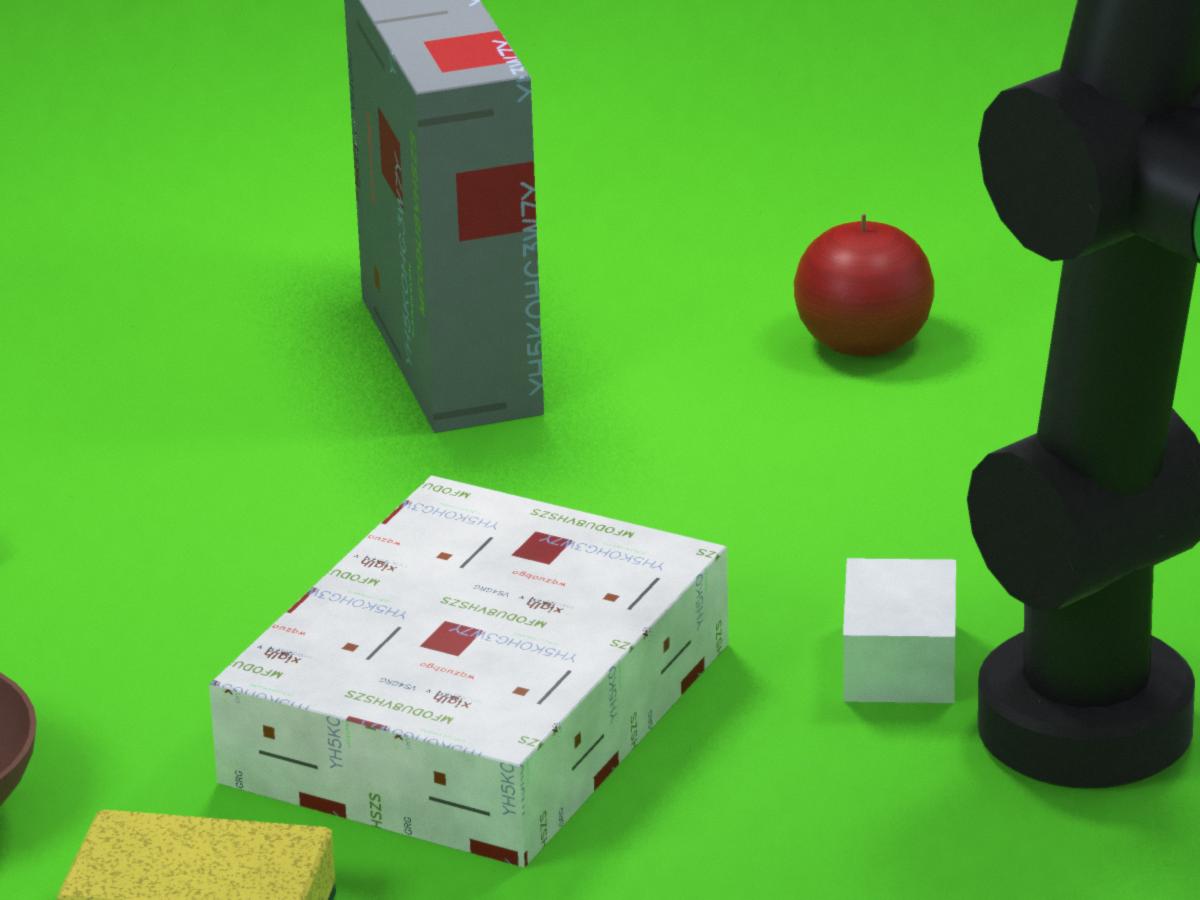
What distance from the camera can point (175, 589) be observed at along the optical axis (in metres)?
2.539

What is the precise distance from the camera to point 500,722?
90.99 inches

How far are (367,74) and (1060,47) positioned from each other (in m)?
0.579

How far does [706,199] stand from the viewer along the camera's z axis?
9.554 feet

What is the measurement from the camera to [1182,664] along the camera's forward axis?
238.3 cm

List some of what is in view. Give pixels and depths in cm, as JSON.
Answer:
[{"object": "block", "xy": [899, 631], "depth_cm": 240.9}]

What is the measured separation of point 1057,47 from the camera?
10.113ft

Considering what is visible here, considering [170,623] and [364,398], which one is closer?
[170,623]

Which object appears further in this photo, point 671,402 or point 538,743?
point 671,402

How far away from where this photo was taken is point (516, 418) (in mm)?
2684

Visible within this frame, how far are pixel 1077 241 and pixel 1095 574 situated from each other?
0.728 ft

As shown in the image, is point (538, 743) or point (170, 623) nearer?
point (538, 743)

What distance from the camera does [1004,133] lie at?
7.047 feet

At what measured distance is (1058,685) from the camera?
7.714 ft

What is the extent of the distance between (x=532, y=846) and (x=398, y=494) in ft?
1.172

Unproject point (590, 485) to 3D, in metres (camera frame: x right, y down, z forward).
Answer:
(-0.005, 0.019, 2.620)

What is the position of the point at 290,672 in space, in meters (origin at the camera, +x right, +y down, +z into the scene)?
(-0.150, 0.108, 2.355)

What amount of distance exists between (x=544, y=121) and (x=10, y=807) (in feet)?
2.590
